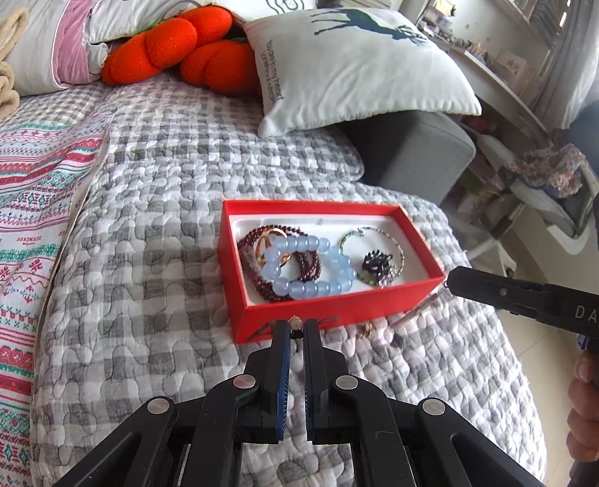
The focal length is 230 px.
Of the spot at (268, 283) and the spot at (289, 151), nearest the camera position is the spot at (268, 283).
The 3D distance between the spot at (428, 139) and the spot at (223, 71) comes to 16.5 inches.
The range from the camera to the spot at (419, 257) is 9.8 inches.
